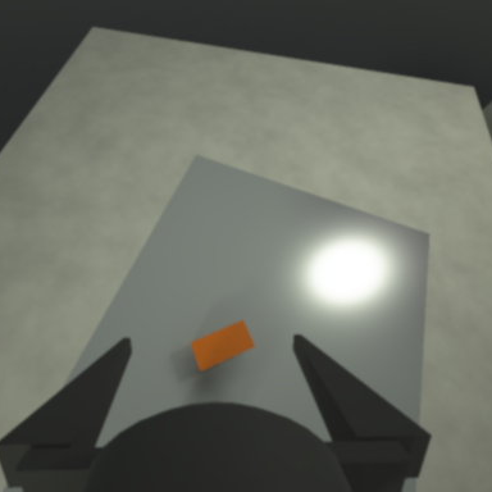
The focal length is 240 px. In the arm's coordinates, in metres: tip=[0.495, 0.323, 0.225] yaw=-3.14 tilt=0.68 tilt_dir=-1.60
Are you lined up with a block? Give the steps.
Block: pixel (222, 345)
Spot straight below the gripper: (208, 346)
Gap right in the picture ≈ 0.015 m
Gap up in the picture ≈ 0.001 m
Picture right, in the arm's axes = (cos(yaw), sin(yaw)) = (cos(-3.14), sin(-3.14)) = (-1.000, -0.002)
Picture up, in the arm's axes = (-sin(yaw), cos(yaw)) = (0.002, -1.000)
Move = gap right · picture right + gap up · picture up = 0.015 · (-1.000, -0.002) + 0.001 · (0.002, -1.000) = (-0.015, -0.001) m
New position = tip + move = (0.495, 0.323) + (-0.015, -0.001) = (0.480, 0.322) m
Length of the move = √((-0.015)² + (-0.001)²) = 0.015 m
Lined up (within 0.02 m)? 0.015 < 0.02, so yes
